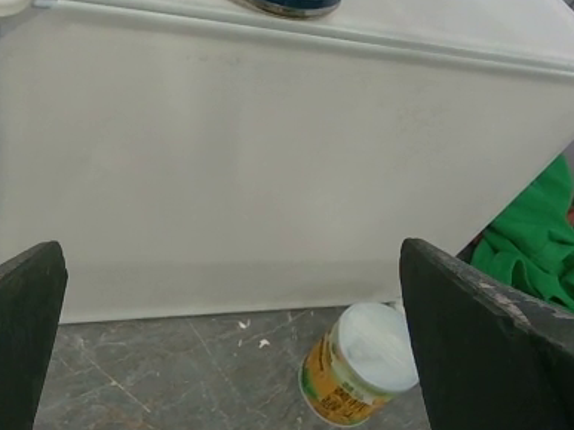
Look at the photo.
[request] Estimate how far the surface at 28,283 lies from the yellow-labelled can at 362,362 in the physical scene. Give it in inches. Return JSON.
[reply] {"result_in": 14.5}
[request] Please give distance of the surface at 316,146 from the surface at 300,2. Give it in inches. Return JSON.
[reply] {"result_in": 4.2}
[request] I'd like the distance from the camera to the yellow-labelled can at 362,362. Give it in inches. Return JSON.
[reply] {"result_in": 18.0}
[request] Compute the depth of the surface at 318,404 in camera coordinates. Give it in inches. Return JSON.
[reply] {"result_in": 19.7}
